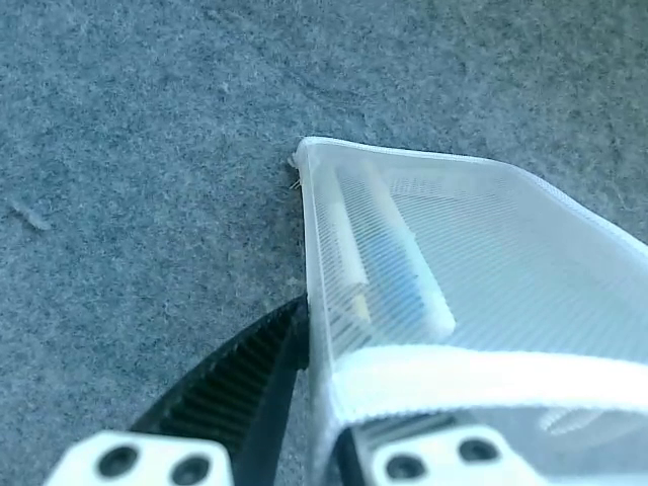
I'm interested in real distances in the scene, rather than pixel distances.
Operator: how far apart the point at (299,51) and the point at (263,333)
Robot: My estimate is 21.4 centimeters.
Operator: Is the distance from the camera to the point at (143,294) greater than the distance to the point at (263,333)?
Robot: Yes
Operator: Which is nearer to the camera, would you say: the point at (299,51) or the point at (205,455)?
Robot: The point at (205,455) is in front.
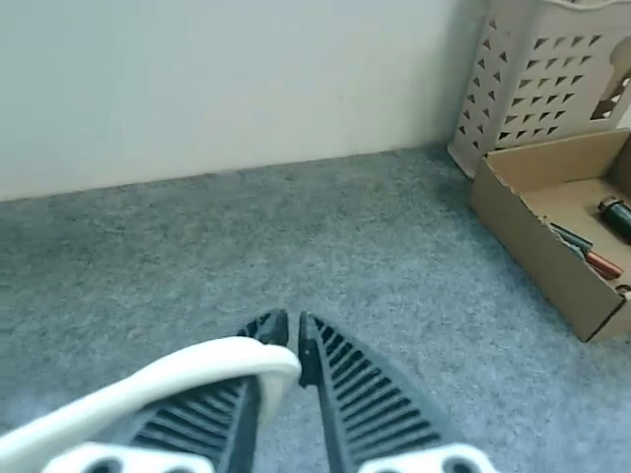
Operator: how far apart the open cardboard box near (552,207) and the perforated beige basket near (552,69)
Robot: My estimate is 13.2 centimeters.
